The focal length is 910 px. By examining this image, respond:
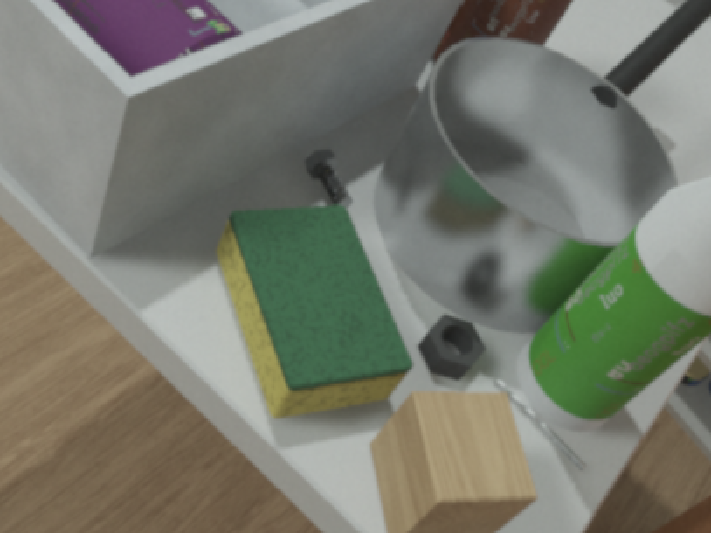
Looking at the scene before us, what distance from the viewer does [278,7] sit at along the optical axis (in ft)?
2.215

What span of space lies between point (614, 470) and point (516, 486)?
0.428 feet

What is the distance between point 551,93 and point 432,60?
0.403 ft

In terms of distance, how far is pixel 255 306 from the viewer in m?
0.475

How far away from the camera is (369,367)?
18.40 inches

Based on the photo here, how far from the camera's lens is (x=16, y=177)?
501mm

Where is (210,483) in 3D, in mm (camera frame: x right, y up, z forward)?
(-213, -319, 1351)

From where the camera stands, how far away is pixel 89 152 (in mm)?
443

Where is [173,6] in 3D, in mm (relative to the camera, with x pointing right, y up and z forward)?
(-99, 143, 505)

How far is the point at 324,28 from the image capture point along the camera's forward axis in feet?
1.633

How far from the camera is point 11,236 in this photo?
148.2 centimetres

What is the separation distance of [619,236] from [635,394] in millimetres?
133

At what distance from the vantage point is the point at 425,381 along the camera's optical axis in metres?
0.521
